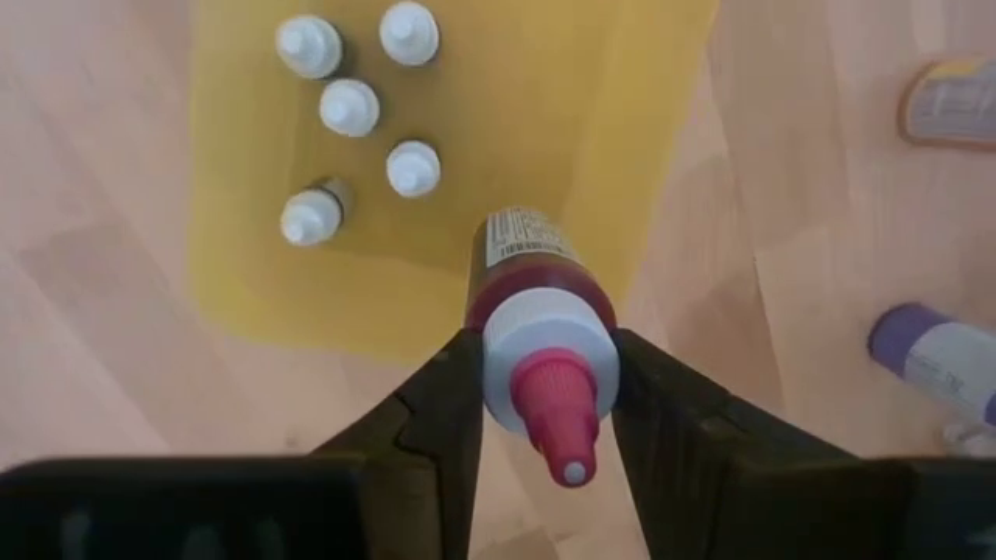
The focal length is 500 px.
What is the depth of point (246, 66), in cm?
17.8
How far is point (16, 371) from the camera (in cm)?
21.0
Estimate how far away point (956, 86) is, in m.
0.19
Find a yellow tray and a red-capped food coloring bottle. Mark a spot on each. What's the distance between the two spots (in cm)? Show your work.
Yellow tray: at (548, 95), depth ~ 19.1 cm
Red-capped food coloring bottle: at (540, 313), depth ~ 8.8 cm
Difference across the image ~ 7.7 cm
Depth difference = 19.1 - 8.8 = 10.3 cm
Distance = sqrt(difference across the image**2 + depth difference**2) = sqrt(7.7**2 + 10.3**2) = 12.9 cm
